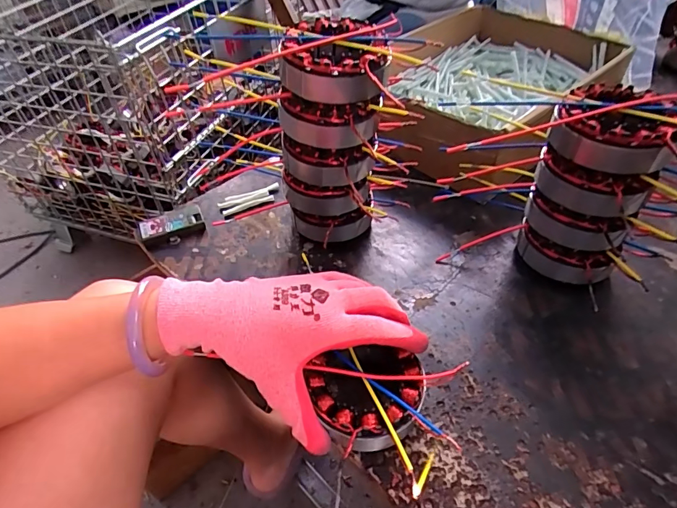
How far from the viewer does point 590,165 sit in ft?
1.085

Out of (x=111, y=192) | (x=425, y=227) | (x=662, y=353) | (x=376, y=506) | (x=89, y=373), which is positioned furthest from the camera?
(x=111, y=192)

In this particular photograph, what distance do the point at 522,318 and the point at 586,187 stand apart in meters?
0.121

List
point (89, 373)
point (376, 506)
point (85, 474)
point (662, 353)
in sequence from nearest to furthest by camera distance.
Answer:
point (89, 373), point (85, 474), point (662, 353), point (376, 506)

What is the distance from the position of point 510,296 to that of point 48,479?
402 mm

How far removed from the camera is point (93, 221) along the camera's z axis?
3.856 ft

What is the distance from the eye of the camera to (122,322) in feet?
0.933

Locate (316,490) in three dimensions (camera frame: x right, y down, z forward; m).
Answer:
(-0.035, 0.366, 0.662)

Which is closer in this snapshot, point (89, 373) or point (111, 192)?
point (89, 373)

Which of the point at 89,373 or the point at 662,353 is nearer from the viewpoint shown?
the point at 89,373

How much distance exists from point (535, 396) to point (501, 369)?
0.031m

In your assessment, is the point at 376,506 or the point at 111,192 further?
the point at 111,192

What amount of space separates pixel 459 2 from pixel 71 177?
102.4cm

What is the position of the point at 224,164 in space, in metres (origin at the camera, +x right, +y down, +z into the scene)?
(-0.281, -0.218, 1.061)

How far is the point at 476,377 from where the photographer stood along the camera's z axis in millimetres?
347

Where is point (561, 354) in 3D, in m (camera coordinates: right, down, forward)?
(0.184, 0.083, 0.360)

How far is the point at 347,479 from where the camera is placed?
0.808 meters

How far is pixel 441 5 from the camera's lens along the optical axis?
0.952m

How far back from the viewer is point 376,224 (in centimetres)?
46.8

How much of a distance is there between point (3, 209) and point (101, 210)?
0.612 metres

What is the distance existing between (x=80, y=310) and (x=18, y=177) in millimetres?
1148

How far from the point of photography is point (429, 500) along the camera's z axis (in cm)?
28.7

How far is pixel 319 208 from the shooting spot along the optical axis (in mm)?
411
